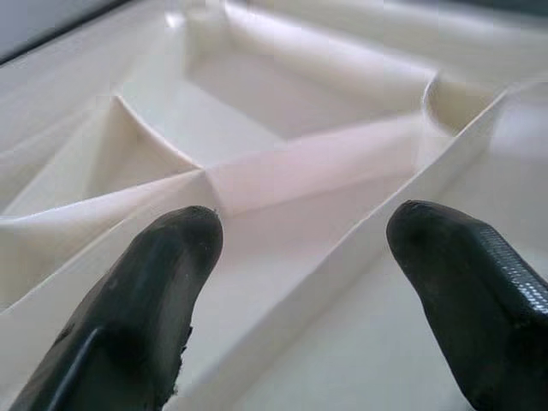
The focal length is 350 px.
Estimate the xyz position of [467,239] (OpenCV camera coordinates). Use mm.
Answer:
(38, 7, 70)

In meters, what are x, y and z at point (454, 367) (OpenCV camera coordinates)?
(0.037, 0.034, 0.072)

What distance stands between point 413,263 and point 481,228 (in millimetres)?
23

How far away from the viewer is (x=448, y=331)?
0.07 metres

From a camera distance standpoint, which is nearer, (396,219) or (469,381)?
(469,381)

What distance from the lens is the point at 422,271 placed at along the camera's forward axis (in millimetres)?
86

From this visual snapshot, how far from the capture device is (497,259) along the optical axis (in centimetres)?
6.4

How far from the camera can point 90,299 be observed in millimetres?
60

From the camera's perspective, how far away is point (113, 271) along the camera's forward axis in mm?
65

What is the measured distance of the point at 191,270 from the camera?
0.08 meters

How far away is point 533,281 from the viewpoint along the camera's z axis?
0.06 metres

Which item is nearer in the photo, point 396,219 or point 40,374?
point 40,374

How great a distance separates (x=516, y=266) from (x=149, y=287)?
66 millimetres

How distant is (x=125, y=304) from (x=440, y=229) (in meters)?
0.07

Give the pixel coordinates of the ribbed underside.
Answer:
[282, 163]

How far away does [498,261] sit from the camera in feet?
0.21
